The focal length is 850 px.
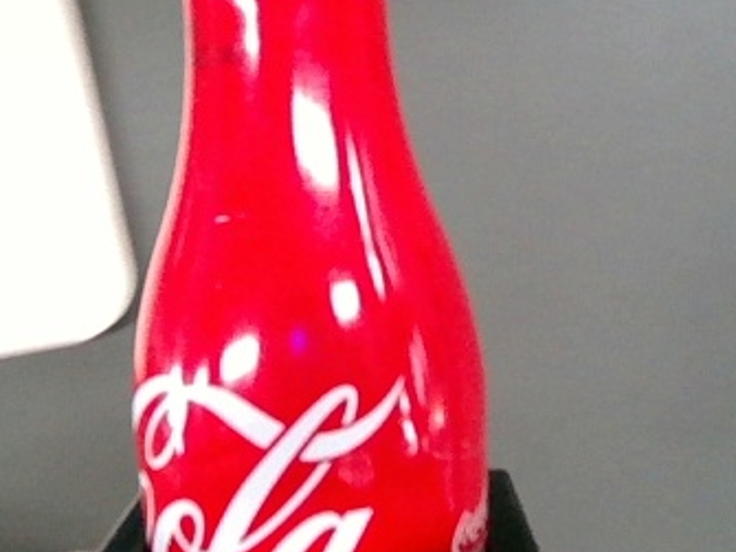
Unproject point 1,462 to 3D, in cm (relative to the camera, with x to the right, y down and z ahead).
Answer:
(-21.5, 10.9, 50.3)

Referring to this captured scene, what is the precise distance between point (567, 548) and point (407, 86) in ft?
0.949

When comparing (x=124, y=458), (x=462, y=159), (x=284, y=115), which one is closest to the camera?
(x=284, y=115)

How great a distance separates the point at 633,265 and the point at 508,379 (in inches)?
3.80

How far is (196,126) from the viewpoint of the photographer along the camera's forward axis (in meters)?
0.107

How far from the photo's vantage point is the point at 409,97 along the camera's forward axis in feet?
1.498

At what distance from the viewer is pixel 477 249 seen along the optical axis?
47.6 centimetres

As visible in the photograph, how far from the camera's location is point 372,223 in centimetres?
10.5

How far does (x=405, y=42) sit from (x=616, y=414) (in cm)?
24.5

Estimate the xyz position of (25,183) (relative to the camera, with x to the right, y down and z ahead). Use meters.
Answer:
(-0.190, -0.052, 0.467)

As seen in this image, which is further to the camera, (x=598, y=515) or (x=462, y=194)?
(x=598, y=515)

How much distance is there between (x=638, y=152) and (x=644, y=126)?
0.015 metres

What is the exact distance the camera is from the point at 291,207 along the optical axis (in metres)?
0.102

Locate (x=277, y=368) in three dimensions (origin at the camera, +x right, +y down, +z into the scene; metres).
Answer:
(-0.011, 0.011, 0.101)

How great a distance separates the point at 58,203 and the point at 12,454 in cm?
15.2

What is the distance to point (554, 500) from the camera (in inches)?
20.04

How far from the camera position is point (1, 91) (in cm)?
45.6

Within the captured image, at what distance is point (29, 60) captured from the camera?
1.486 feet

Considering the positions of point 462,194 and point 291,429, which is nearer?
point 291,429

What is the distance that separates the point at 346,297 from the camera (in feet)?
0.337

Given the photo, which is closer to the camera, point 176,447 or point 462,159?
point 176,447

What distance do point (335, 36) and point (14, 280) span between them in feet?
1.394

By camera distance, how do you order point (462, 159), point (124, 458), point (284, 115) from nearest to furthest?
point (284, 115) → point (462, 159) → point (124, 458)
